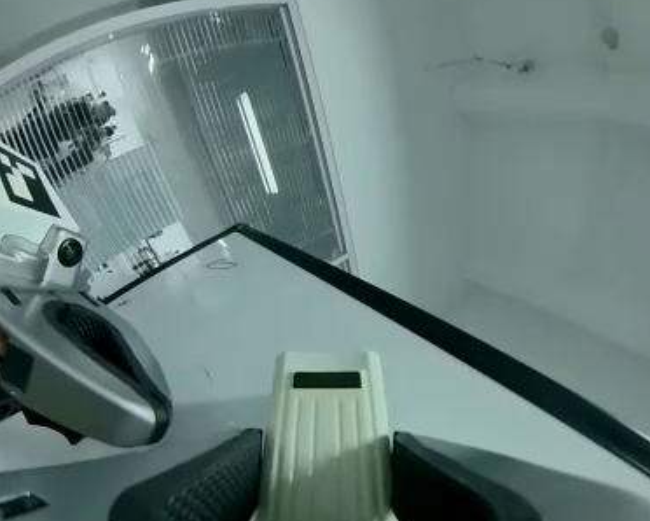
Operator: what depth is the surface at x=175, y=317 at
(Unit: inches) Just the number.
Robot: 9.9
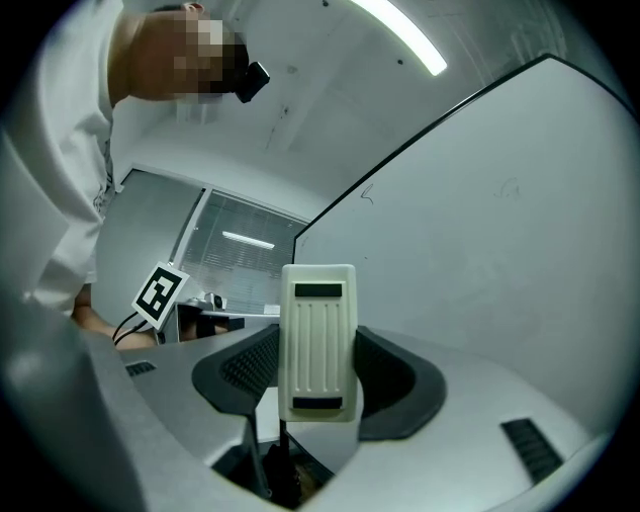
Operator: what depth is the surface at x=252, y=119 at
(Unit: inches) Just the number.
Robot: 63.2
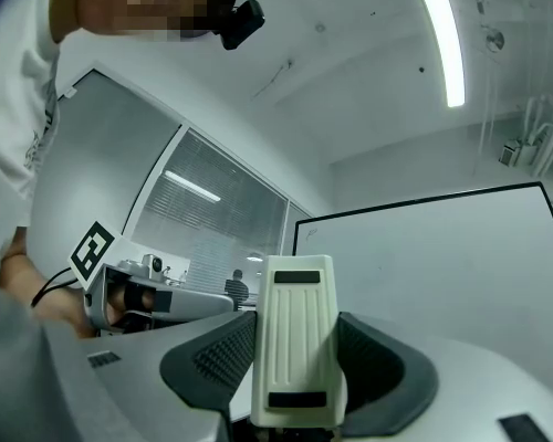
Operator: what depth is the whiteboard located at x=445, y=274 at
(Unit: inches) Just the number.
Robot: 15.0
